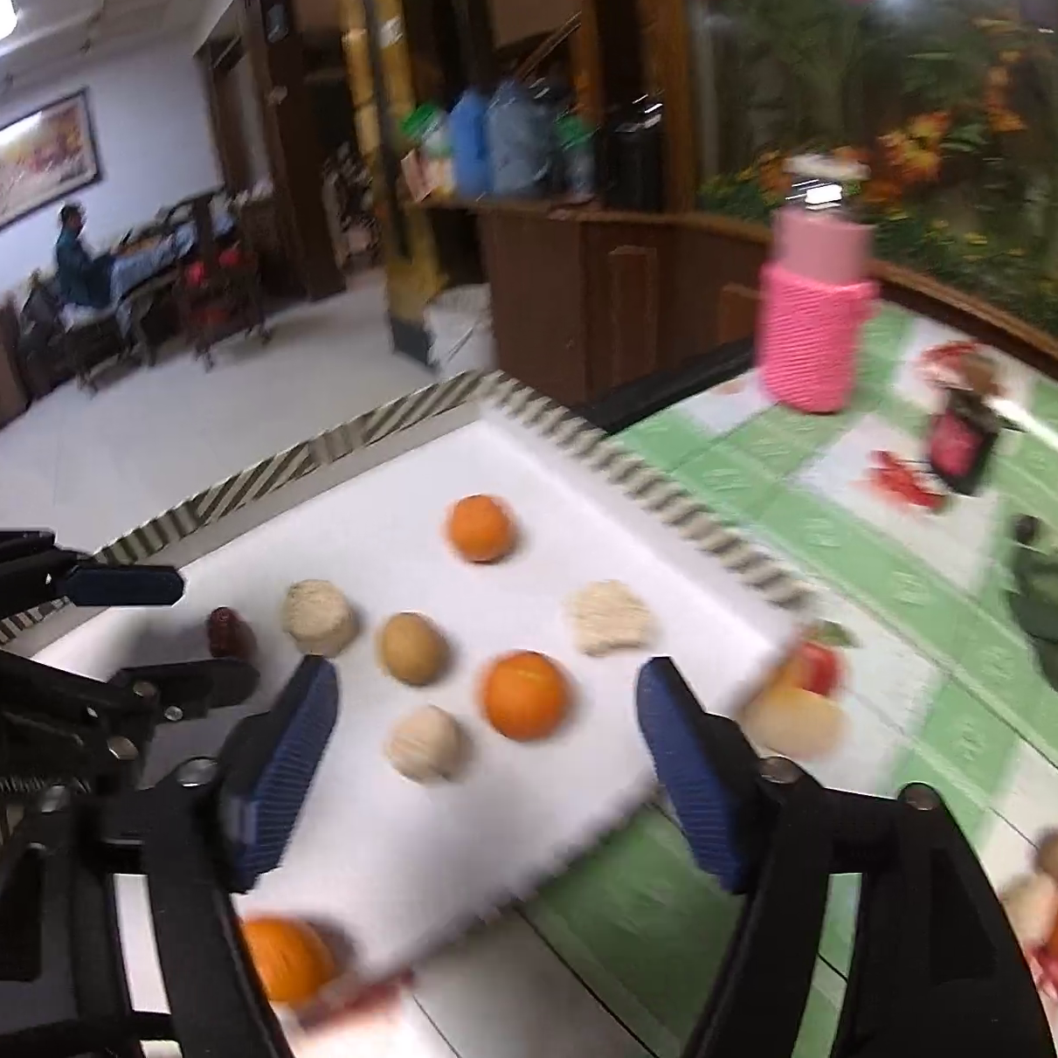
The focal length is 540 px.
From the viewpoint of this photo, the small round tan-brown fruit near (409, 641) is 19.3 centimeters away.
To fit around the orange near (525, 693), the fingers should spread 3.1 centimeters.
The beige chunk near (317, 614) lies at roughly 20.8 centimeters from the camera.
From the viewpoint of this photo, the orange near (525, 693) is 17.2 centimeters away.
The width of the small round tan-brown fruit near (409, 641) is 2.7 centimeters.
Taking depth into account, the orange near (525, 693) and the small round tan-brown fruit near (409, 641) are 4.8 centimeters apart.
